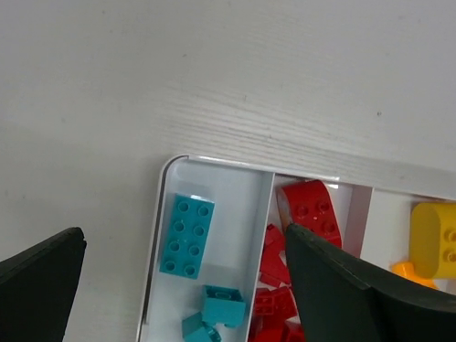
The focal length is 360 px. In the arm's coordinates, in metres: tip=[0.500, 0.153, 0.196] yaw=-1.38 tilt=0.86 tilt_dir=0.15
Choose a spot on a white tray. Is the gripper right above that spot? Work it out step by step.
White tray: at (213, 161)
Where the gripper would land: (182, 210)
Offset right in the picture: about 0.023 m
Offset up in the picture: about 0.037 m
Picture right, in the arm's axes = (cos(yaw), sin(yaw)) = (cos(-1.38), sin(-1.38)) = (0.190, -0.982)
Picture up, in the arm's axes = (-sin(yaw), cos(yaw)) = (0.982, 0.190)
Move = offset right * picture right + offset up * picture up = 0.023 * (0.190, -0.982) + 0.037 * (0.982, 0.190) = (0.041, -0.016) m
Target = tip + move = (0.500, 0.153) + (0.041, -0.016) = (0.541, 0.137) m
Length of the move = sqrt(0.041^2 + (-0.016)^2) = 0.044 m
Lined up (within 0.02 m)? 0.044 >= 0.02, so no
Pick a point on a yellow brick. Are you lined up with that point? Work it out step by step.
Yellow brick: at (446, 239)
Where the gripper would land: (182, 210)
Offset right in the picture: about 0.203 m
Offset up in the picture: about -0.025 m
Picture right, in the arm's axes = (cos(yaw), sin(yaw)) = (cos(-1.38), sin(-1.38)) = (0.190, -0.982)
Picture up, in the arm's axes = (-sin(yaw), cos(yaw)) = (0.982, 0.190)
Move = offset right * picture right + offset up * picture up = 0.203 * (0.190, -0.982) + (-0.025) * (0.982, 0.190) = (0.014, -0.204) m
Target = tip + move = (0.500, 0.153) + (0.014, -0.204) = (0.514, -0.051) m
Length of the move = sqrt(0.014^2 + (-0.204)^2) = 0.204 m
Lined up (within 0.02 m)? 0.204 >= 0.02, so no
